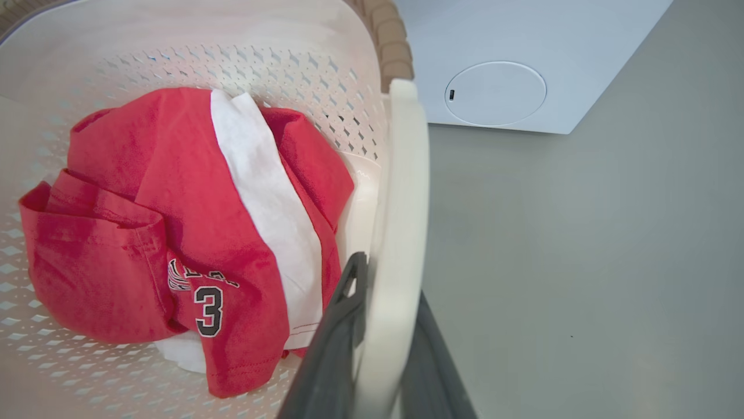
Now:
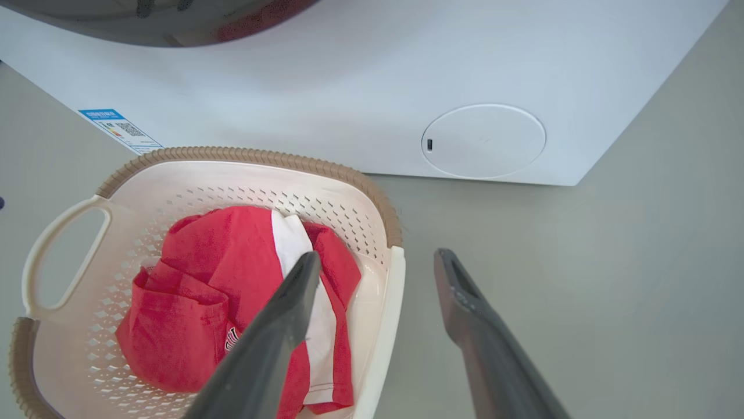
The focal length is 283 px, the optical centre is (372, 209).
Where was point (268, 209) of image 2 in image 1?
[208, 89]
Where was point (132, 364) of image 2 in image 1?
[50, 311]
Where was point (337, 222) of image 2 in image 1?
[313, 100]
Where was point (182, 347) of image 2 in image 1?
[109, 286]
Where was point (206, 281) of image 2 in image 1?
[131, 198]
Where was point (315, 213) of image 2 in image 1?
[278, 87]
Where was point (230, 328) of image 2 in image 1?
[170, 260]
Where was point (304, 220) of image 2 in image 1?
[264, 103]
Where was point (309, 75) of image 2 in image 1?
out of view
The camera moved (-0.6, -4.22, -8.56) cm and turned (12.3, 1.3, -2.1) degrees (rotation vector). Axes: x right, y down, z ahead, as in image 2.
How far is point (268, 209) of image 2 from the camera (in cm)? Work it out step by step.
Match in image 1: (208, 89)
Lens distortion: small
With the camera's turn undone = (208, 89) rotated by (-12.3, -1.3, 2.1) degrees = (214, 149)
Disparity in y = 149 - 209 = -60 px
Pixels from centre = 149 - 209 = -60 px
Depth = (focal length · move down - pixels from centre · move ahead) / disparity = (283 · (-4.22) - (-60) · (-8.56)) / (-60) = (-1194.26 - 513.6) / (-60) = -1707.86 / (-60) = 28.5 cm
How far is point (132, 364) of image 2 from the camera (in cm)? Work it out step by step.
Match in image 1: (50, 311)
Lens distortion: too large to triangulate
Depth ≈ 23.2 cm
